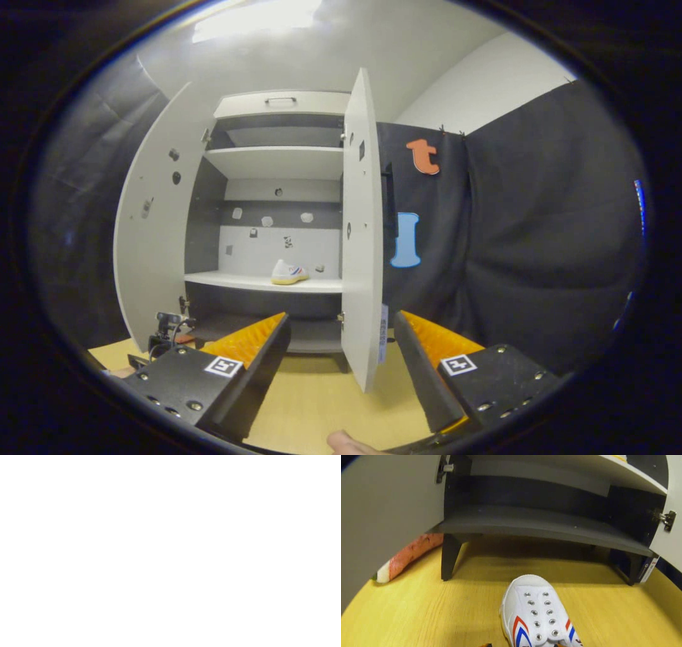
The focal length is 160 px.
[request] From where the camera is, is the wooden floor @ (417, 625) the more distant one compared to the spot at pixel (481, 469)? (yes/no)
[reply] No
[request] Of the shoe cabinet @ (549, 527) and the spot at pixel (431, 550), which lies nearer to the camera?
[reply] The shoe cabinet @ (549, 527)
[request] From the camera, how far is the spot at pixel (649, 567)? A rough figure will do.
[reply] 11 inches
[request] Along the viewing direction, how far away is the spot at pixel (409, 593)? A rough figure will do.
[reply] 9 inches
